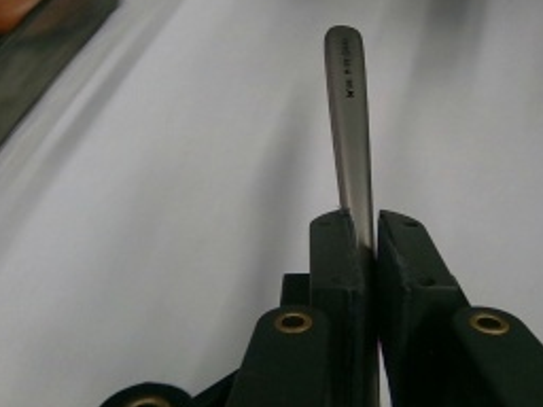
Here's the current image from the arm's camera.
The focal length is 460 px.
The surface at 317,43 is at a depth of 24.1 centimetres.
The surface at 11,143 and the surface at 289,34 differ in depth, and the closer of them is the surface at 11,143.
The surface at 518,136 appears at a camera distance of 20.2 centimetres.
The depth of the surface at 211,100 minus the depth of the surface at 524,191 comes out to 3.6 centimetres.
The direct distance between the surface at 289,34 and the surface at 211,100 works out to 6.0 centimetres.
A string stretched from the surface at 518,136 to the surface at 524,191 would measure 3.1 centimetres.
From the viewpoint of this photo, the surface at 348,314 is 7.5 centimetres away.
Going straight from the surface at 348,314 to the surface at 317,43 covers 19.5 centimetres.
